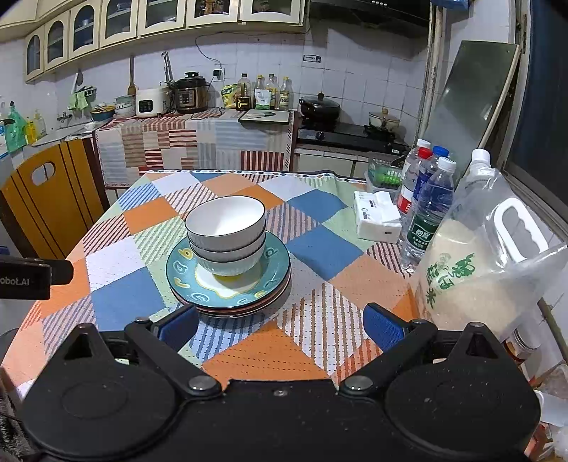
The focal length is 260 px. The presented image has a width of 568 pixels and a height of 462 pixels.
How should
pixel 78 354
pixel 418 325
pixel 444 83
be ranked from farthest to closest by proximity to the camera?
pixel 444 83, pixel 418 325, pixel 78 354

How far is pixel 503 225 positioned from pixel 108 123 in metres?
2.110

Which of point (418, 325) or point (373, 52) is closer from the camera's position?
point (418, 325)

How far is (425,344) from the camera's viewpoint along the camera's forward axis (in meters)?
0.073

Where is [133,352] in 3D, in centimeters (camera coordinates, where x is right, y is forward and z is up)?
(-5.2, 7.9, -3.8)

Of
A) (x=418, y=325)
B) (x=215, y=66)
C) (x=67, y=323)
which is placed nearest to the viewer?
(x=418, y=325)

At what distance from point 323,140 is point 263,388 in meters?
1.553

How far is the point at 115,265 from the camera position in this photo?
0.442m

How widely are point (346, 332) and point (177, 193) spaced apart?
550 mm

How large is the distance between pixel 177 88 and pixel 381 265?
1649 mm

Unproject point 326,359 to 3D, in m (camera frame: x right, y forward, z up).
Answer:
(0.059, 0.329, -0.150)

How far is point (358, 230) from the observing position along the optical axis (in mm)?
537

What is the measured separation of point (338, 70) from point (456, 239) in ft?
5.309

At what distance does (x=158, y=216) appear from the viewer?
577mm

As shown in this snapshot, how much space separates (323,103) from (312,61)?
33.7 cm

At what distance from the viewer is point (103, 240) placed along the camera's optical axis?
19.55 inches

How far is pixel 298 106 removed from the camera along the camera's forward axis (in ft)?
5.351

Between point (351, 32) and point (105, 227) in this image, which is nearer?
point (105, 227)

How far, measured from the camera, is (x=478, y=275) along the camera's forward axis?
0.884 ft

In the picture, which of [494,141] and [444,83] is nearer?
[494,141]

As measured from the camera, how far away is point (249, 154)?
57.36 inches

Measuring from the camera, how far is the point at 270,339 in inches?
13.84

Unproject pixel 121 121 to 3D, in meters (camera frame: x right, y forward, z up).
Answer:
(-1.098, 1.447, 0.859)
